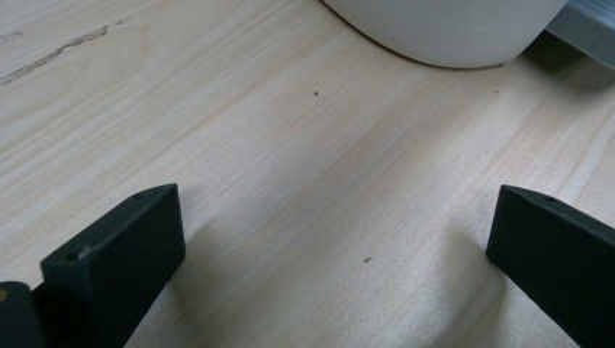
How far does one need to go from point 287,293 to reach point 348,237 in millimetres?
25

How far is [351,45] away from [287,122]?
4.9cm

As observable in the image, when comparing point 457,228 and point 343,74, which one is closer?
point 457,228

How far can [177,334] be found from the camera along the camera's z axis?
0.09 m

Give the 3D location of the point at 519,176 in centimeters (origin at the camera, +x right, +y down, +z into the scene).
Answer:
(7.4, 0.1, 10.9)

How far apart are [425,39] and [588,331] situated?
9.9 cm

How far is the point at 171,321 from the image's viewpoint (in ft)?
0.29

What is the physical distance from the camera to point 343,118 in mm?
120

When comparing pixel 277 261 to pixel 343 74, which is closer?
pixel 277 261

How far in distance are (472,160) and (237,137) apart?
0.279 ft

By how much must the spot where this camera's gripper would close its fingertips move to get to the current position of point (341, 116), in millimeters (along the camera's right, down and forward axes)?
(3, -29, 7)

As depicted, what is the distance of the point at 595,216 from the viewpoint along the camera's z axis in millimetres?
103

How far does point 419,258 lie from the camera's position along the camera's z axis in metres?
0.10

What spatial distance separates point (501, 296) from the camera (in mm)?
91

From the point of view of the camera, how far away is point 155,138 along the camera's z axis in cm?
11.6

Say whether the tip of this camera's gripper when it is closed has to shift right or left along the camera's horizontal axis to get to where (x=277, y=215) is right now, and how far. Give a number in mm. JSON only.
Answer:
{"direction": "left", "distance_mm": 19}

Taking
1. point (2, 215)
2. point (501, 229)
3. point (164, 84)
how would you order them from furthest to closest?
point (164, 84) → point (2, 215) → point (501, 229)

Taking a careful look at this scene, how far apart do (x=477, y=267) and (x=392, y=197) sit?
0.107ft

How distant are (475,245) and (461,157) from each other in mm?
32

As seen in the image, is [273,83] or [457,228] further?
[273,83]

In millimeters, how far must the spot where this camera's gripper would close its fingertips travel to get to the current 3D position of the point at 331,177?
8

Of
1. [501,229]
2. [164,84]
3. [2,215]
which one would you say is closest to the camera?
[501,229]

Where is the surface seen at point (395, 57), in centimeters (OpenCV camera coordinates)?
(3.7, -5.0, 13.4)

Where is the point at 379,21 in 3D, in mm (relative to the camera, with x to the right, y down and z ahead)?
(28, -60, 123)

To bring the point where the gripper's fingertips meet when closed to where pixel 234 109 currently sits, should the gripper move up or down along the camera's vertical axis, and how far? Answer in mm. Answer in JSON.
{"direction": "up", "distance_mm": 32}

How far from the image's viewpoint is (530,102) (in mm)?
123

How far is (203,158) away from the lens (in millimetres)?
112
